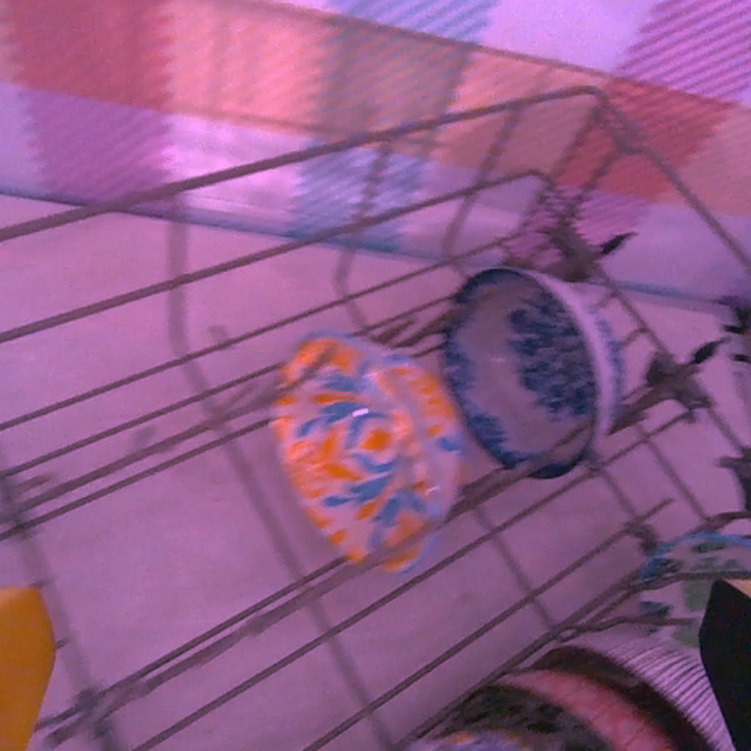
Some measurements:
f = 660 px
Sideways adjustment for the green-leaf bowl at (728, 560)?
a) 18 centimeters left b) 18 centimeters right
b
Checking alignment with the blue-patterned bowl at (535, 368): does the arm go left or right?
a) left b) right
b
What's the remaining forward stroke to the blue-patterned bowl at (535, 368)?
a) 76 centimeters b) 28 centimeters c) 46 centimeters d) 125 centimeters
b
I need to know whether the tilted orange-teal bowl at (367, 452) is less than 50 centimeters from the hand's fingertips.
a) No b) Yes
b
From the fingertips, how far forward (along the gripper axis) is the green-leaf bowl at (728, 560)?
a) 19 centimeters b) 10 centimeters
a
